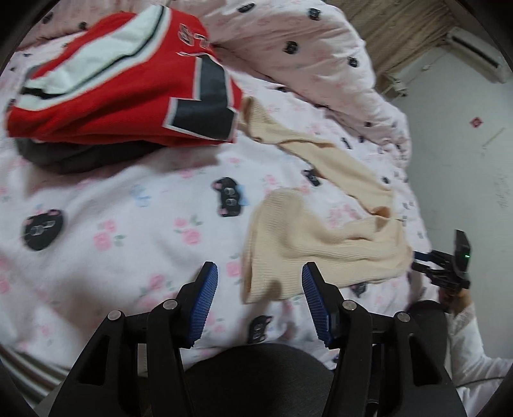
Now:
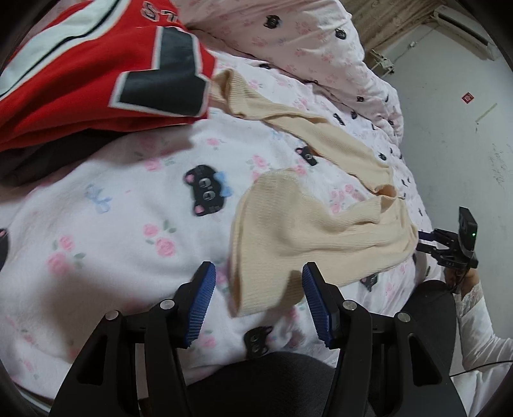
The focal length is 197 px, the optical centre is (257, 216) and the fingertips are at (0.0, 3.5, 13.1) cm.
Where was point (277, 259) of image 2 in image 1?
[280, 259]
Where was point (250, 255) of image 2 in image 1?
[260, 254]
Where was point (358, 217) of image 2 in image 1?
[352, 233]
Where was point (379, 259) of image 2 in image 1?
[369, 271]
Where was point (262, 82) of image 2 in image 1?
[278, 106]
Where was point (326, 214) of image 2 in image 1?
[324, 227]
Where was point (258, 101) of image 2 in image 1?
[274, 127]
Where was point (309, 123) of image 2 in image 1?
[317, 148]
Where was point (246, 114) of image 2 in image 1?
[263, 138]
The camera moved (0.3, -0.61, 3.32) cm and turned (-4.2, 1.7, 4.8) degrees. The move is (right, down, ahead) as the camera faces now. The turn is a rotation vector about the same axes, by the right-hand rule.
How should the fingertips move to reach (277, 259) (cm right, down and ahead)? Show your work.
In image 1: (280, 259)
Lens distortion: small
Corrected for the turn = (280, 259) rotated by (4.2, -1.7, -4.8) degrees = (277, 242)
Parallax in y = 242 - 259 = -17 px
Pixels from centre = 242 - 216 = 26 px
Depth = (focal length × move down - pixels from centre × move ahead) / parallax = (197 × (-0.61) - 26 × 3.32) / (-17) = (-120.17 - 86.32) / (-17) = -206.49 / (-17) = 12.1 cm
Right of the camera = (x - centre x) × depth / focal length = (277 - 257) × 12.1 / 197 = 1.2 cm
Down from the camera = (y - centre y) × depth / focal length = (259 - 216) × 12.1 / 197 = 2.6 cm
From the fingertips = (right, down, depth) - fingertips = (1.2, 2.6, 12.1) - (0.0, 3.5, 13.1) = (1.2, -0.9, -1.0) cm
Would the fingertips close on that exact spot? maybe
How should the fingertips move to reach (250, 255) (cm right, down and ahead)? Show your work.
In image 1: (260, 254)
Lens distortion: small
Corrected for the turn = (260, 254) rotated by (4.2, -1.7, -4.8) degrees = (257, 239)
Parallax in y = 239 - 255 = -16 px
Pixels from centre = 239 - 216 = 23 px
Depth = (focal length × move down - pixels from centre × move ahead) / parallax = (197 × (-0.61) - 23 × 3.32) / (-16) = (-120.17 - 76.36) / (-16) = -196.53 / (-16) = 12.3 cm
Right of the camera = (x - centre x) × depth / focal length = (250 - 257) × 12.3 / 197 = -0.4 cm
Down from the camera = (y - centre y) × depth / focal length = (255 - 216) × 12.3 / 197 = 2.4 cm
From the fingertips = (right, down, depth) - fingertips = (-0.4, 2.4, 12.3) - (0.0, 3.5, 13.1) = (-0.4, -1.1, -0.8) cm
Would the fingertips close on that exact spot? maybe
